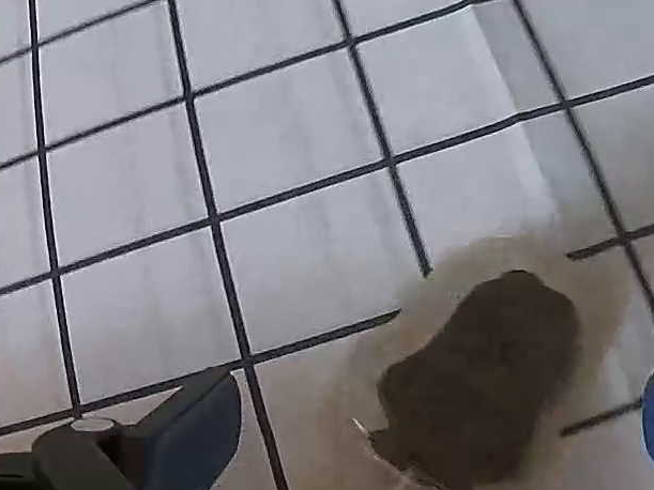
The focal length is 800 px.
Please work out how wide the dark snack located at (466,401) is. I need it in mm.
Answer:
29 mm.
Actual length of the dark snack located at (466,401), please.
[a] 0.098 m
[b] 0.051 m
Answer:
b
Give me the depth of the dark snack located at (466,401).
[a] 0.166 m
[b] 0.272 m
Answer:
a
